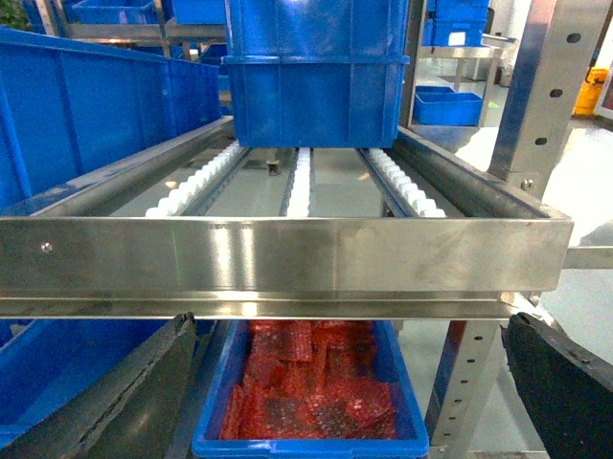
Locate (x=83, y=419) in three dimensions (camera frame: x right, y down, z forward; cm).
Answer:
(-3.8, 3.0, 6.4)

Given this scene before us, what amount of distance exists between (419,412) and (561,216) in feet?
1.388

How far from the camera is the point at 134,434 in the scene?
7.2 centimetres

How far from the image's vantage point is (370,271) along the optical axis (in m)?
0.325

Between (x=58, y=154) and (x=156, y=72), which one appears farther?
(x=156, y=72)

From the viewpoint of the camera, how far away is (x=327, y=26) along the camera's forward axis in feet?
2.252

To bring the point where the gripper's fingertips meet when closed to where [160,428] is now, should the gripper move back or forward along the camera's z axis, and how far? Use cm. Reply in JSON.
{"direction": "back", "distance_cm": 1.9}

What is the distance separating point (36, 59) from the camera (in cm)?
39.7

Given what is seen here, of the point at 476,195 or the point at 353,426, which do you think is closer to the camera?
the point at 476,195

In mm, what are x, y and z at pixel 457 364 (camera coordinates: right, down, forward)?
(220, 196, 591)

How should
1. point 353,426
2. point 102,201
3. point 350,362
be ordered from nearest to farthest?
point 102,201, point 353,426, point 350,362

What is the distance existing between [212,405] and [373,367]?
1.286ft

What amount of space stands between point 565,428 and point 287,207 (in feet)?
1.271

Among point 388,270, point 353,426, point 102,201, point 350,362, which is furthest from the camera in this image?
point 350,362

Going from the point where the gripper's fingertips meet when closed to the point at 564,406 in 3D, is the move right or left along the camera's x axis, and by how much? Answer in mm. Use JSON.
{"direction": "right", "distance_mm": 43}

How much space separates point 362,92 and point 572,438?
2.363 feet

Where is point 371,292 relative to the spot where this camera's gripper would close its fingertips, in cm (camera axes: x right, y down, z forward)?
(4.2, 2.6, 24.3)

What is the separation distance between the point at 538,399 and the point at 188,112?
0.921m

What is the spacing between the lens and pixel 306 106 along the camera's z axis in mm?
742

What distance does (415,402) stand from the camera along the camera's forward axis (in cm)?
63.2

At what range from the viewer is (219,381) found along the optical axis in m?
0.669

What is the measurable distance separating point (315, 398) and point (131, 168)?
0.516 m

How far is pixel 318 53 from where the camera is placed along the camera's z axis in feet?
2.312

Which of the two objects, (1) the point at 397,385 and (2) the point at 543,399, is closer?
(2) the point at 543,399

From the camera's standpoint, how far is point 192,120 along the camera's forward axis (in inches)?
35.94

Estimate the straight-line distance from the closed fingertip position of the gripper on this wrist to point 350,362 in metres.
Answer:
0.804

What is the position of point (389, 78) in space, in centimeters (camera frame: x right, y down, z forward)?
(14.0, -29.6, 71.5)
